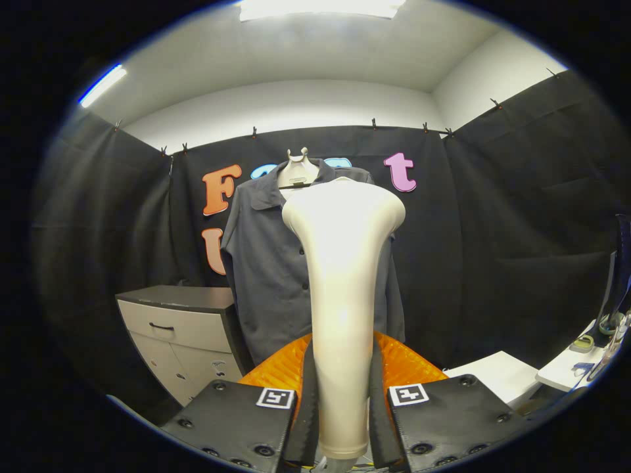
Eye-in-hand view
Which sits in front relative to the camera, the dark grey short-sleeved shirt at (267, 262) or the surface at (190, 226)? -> dark grey short-sleeved shirt at (267, 262)
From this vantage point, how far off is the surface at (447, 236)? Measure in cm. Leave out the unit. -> 112.1
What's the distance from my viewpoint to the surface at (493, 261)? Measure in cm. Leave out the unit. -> 89.9
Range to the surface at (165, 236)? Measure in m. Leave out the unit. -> 1.228
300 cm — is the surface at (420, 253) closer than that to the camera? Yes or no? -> Yes.
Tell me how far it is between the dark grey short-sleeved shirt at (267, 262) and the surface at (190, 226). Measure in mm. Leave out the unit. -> 1077
